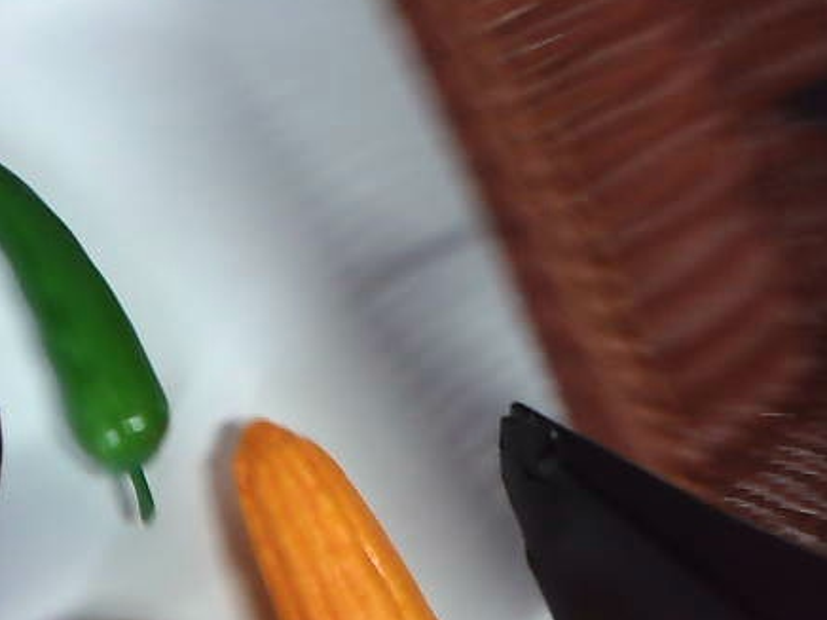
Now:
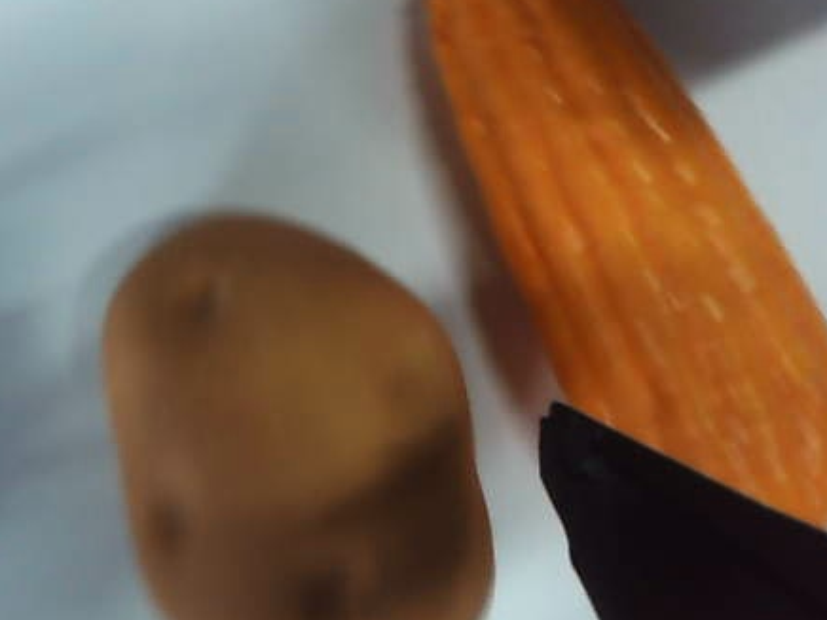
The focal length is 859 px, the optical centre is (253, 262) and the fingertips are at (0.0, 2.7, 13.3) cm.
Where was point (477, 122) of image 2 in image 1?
[271, 553]
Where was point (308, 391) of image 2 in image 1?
out of view
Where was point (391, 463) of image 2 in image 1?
out of view
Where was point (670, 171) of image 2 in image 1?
[388, 593]
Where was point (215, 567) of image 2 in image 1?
out of view
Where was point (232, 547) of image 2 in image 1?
out of view
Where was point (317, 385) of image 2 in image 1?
out of view
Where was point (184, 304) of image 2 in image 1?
out of view
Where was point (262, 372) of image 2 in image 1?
out of view
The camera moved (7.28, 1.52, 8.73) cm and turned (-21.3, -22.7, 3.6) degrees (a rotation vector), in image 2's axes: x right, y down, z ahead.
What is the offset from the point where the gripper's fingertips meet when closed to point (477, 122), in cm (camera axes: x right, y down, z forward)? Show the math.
Same point in image 1: (271, 553)
Lens distortion: small
Without the rotation = (271, 553) rotated by (21.3, 22.7, -3.6) degrees = (636, 217)
Shift in x = 636 - 477 = 159 px
Pixels from centre = 636 - 253 = 383 px
Depth = (focal length * move right - pixels from centre * move ahead) / shift = (859 * 7.28 - 383 * 8.73) / 159 = (6253.52 - 3343.59) / 159 = 2909.93 / 159 = 18.3 cm
Right of the camera = (x - centre x) * depth / focal length = (477 - 253) * 18.3 / 859 = 4.8 cm
Down from the camera = (y - centre y) * depth / focal length = (122 - 262) * 18.3 / 859 = -3.0 cm
Offset = (right, down, depth) - fingertips = (4.8, -3.0, 18.3) - (0.0, 2.7, 13.3) = (4.8, -5.7, 5.0) cm
Between the fingers? no
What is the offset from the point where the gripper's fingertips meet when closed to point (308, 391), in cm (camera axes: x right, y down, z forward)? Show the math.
Same point in image 1: out of view, so can't triangulate
Depth ≈ 14.0 cm
Right of the camera = (x - centre x) * depth / focal length = (308 - 253) * 14.0 / 859 = 0.9 cm
Down from the camera = (y - centre y) * depth / focal length = (391 - 262) * 14.0 / 859 = 2.1 cm
Offset = (right, down, depth) - fingertips = (0.9, 2.1, 14.0) - (0.0, 2.7, 13.3) = (0.9, -0.6, 0.7) cm
Between the fingers? maybe
